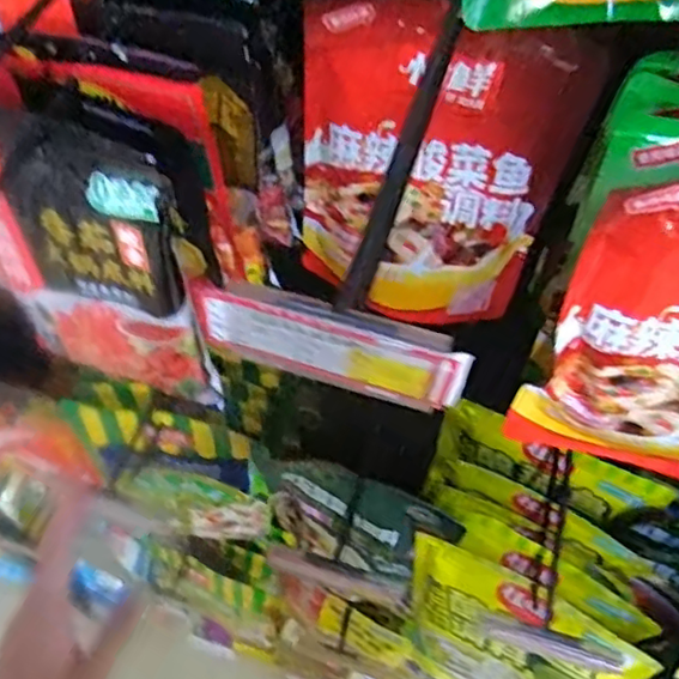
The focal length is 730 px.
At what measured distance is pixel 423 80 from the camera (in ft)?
1.484

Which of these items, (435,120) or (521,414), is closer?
(435,120)

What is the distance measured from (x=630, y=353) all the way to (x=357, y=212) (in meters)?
0.219

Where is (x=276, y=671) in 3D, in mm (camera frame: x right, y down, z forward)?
(-113, 592, 1312)

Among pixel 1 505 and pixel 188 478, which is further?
pixel 1 505

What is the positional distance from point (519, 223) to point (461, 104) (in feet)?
0.328

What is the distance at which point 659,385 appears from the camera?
45.1 cm

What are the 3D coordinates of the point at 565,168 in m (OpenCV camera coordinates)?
(0.147, -0.111, 0.476)

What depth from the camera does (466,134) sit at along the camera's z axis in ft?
1.557

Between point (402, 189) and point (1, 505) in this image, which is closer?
point (402, 189)

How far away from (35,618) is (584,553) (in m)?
0.439

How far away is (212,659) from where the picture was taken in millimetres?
1277

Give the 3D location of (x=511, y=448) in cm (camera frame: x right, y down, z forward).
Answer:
(16.1, 10.2, 68.9)

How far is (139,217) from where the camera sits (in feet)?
1.247

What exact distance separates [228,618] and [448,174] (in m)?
0.740

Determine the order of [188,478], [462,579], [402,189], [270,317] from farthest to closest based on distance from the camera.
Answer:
[188,478] → [462,579] → [402,189] → [270,317]

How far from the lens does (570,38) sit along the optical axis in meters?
0.412

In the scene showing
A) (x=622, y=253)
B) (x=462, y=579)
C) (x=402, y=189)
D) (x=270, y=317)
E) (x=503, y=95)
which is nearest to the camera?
(x=270, y=317)

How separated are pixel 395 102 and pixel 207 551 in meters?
0.648

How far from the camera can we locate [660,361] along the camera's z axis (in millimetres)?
441

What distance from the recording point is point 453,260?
545mm

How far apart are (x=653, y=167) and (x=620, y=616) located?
0.375 m

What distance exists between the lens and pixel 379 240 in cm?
55.1
